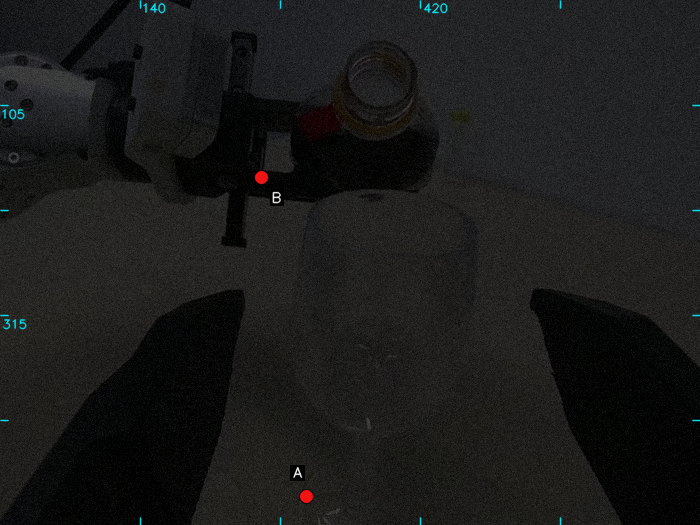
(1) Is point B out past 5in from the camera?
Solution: Yes.
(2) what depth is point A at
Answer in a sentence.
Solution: The camera is separated from point A by 9.3in.
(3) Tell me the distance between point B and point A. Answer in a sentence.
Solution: Point B and point A are 6.9in apart.
